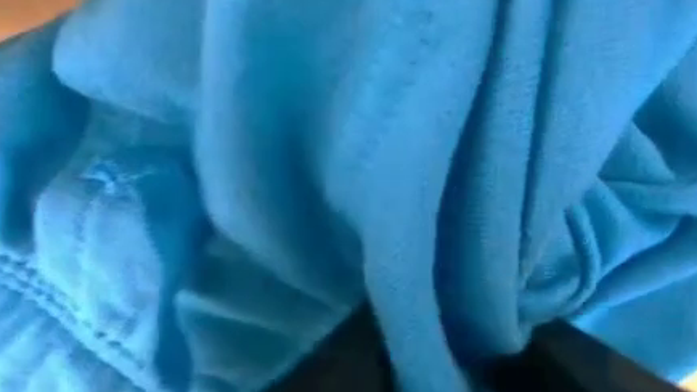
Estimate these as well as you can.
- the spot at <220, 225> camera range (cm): 10
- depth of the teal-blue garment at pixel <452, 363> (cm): 8
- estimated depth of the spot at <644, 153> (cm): 9
